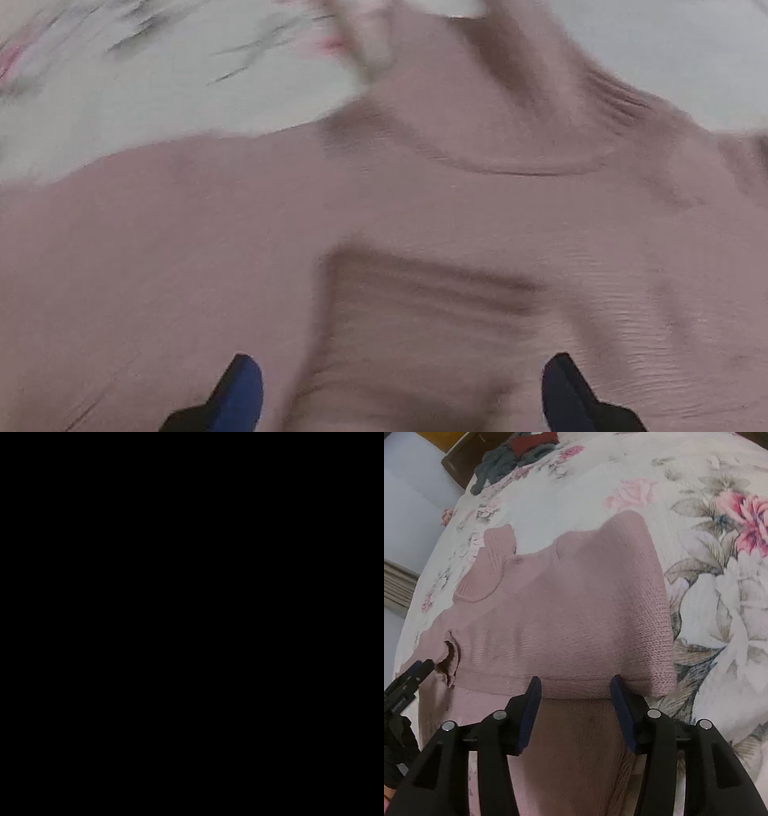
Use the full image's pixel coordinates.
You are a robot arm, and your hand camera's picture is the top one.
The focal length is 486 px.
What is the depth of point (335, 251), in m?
0.198
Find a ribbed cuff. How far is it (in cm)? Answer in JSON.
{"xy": [399, 379], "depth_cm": 16.8}
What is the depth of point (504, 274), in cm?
19.4
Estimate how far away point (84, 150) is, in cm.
23.5
